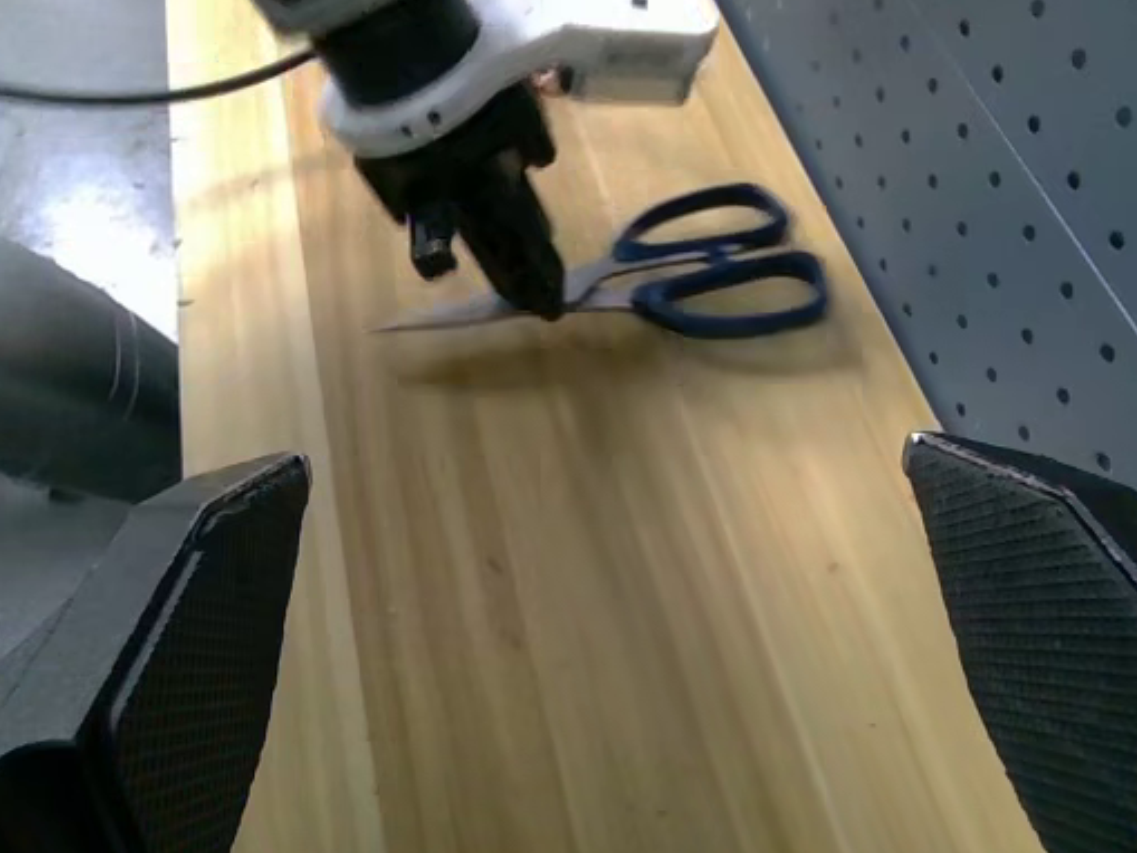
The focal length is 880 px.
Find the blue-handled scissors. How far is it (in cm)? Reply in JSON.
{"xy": [657, 298], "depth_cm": 35.8}
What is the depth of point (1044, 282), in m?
0.29
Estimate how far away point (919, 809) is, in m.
0.27
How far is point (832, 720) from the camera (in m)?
0.28
